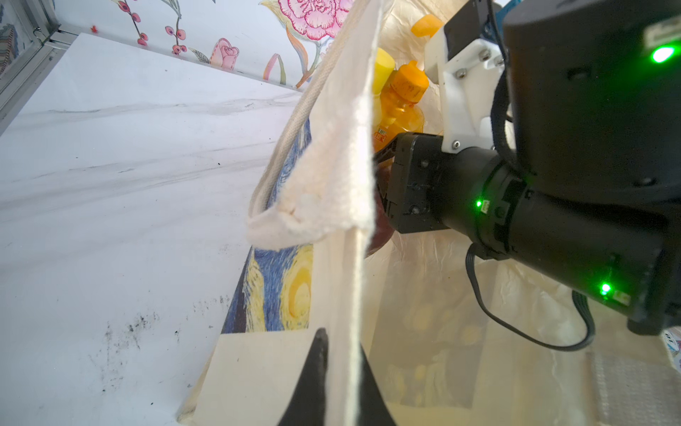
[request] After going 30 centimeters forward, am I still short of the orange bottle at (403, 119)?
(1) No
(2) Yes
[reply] (1) No
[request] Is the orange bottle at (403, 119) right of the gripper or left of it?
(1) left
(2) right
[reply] (2) right
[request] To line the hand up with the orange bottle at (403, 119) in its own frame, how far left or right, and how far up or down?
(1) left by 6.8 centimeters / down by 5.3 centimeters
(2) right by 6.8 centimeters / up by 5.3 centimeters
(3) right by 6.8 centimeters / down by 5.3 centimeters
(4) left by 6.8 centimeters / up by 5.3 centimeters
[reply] (2) right by 6.8 centimeters / up by 5.3 centimeters
